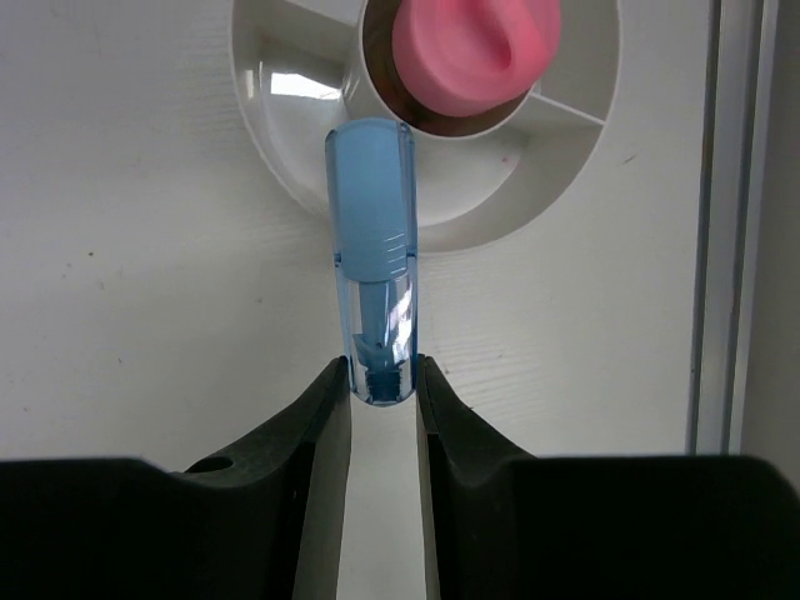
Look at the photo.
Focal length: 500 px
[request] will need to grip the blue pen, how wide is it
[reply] 2.3cm.
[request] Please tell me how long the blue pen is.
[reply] 8.3cm.
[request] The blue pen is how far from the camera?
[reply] 13.9cm.
